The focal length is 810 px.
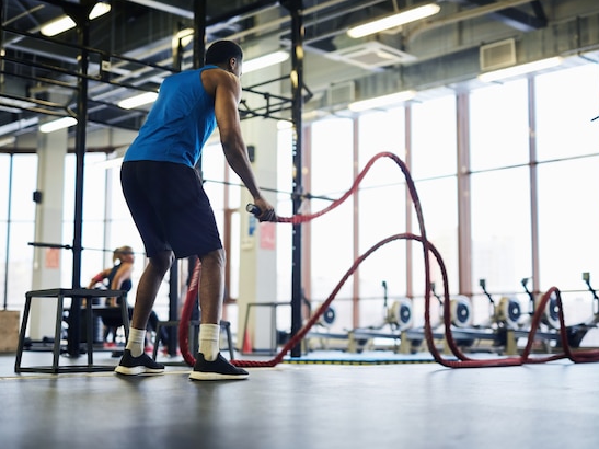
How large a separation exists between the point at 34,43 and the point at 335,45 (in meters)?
4.40

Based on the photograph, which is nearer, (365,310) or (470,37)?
(470,37)

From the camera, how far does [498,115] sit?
13.5 meters

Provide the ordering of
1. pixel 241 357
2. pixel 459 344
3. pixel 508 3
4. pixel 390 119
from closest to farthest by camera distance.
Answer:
pixel 241 357, pixel 508 3, pixel 459 344, pixel 390 119

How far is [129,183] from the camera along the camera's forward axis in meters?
3.58

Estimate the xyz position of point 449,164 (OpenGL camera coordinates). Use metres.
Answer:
(2.60, 1.04, -14.12)

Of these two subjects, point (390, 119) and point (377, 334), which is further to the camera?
point (390, 119)

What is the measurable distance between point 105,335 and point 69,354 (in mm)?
3846

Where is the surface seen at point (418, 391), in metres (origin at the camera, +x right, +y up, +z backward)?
(0.42, -0.59, -2.87)

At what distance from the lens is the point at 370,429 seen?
1.74m

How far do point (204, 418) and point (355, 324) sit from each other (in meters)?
13.8

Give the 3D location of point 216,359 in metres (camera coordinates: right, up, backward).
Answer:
(-0.34, -0.56, -3.36)

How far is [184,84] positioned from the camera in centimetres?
356

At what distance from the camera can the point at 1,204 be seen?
16789mm

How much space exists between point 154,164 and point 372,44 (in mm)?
8103

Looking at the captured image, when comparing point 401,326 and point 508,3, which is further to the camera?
point 401,326

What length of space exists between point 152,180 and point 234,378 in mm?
913

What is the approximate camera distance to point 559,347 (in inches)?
450

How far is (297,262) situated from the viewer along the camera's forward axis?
6715 mm

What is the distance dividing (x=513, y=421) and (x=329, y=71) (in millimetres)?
12158

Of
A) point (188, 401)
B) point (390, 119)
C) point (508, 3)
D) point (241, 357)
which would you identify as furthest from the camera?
point (390, 119)

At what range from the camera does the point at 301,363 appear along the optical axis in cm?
619

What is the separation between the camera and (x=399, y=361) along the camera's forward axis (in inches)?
262
